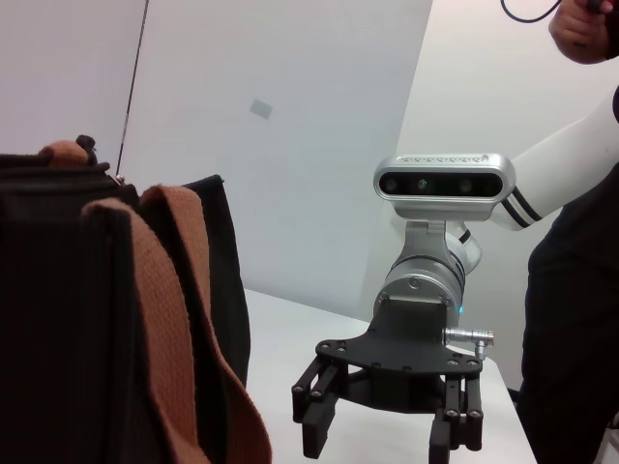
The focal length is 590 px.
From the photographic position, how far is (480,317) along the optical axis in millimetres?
2094

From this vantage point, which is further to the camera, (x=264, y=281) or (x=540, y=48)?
(x=540, y=48)

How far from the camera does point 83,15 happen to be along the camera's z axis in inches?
28.77

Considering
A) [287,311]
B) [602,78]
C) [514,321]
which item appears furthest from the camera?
[514,321]

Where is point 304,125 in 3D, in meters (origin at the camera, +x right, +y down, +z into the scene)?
(0.002, -0.158, 0.845)

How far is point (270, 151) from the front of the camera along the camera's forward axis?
2.814ft

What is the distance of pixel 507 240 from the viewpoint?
6.661ft

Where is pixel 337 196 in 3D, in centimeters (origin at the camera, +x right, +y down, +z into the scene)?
(4.9, -5.5, 85.1)

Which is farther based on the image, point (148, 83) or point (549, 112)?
point (549, 112)

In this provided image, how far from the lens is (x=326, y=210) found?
0.855m

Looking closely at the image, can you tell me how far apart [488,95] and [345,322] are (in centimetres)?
116.5

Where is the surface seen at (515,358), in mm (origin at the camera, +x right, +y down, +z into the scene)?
(755, 439, 2107)

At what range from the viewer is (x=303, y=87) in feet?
2.751

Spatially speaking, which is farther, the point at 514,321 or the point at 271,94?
the point at 514,321

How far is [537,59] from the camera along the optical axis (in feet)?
5.568

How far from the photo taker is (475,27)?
171.8cm

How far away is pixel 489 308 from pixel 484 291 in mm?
66

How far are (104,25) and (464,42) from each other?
122.8 centimetres

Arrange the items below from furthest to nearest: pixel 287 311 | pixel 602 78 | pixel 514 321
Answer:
1. pixel 514 321
2. pixel 602 78
3. pixel 287 311

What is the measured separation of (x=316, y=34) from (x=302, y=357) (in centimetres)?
45.2

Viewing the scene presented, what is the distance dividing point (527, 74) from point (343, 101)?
3.564 feet

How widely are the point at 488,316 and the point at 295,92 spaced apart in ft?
4.902

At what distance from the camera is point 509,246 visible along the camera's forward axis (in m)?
2.030
